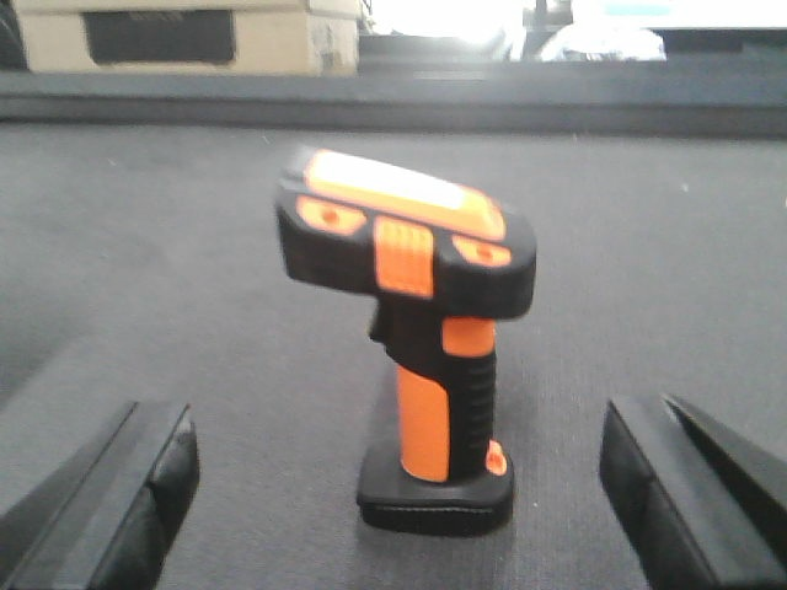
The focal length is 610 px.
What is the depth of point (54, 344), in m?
0.459
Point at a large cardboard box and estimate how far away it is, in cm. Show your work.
Pixel: (308, 37)
Endpoints: (23, 37), (357, 37)
Size in the image = 357 − 23 = 334 px
Actual size ≈ 52.8 cm
Depth = focal length × actual size / size in the image = 610 × 52.8 / 334 = 96.4 cm
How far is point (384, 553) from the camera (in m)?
0.293
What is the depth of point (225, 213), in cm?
65.6
